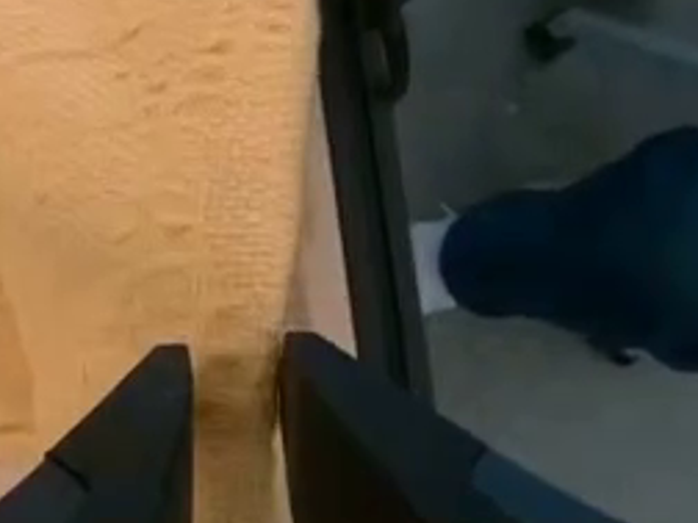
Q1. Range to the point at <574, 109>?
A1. 44.9 inches.

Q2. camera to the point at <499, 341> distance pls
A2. 41.3 inches.

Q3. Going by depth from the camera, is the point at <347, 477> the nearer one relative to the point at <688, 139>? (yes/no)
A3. Yes.

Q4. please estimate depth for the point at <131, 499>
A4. 2.6 inches.

